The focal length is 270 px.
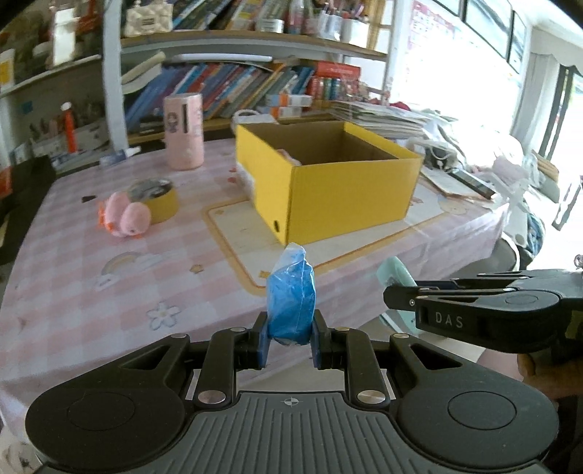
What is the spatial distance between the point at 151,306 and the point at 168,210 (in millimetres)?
180

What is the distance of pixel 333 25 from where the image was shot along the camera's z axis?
0.641 meters

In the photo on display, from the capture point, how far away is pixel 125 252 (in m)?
0.328

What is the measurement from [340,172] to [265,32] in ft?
2.018

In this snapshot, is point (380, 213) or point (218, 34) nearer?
point (380, 213)

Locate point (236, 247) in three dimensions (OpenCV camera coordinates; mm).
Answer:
(-76, -6, 359)

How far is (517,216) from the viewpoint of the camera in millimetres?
1053

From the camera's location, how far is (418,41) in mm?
1102

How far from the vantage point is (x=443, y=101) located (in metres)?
1.489

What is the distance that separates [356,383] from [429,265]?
0.478 metres

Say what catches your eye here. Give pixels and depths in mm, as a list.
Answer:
- blue packet (291,302): 122 mm

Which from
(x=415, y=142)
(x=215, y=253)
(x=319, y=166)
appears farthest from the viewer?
(x=415, y=142)

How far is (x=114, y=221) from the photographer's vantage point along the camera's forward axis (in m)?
0.323

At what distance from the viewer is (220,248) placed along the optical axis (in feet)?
1.163

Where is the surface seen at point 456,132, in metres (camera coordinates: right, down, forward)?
(1.032, -0.750, 1.370)

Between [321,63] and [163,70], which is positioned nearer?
[163,70]

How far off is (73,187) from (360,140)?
65.1 centimetres

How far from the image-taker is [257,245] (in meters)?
0.367
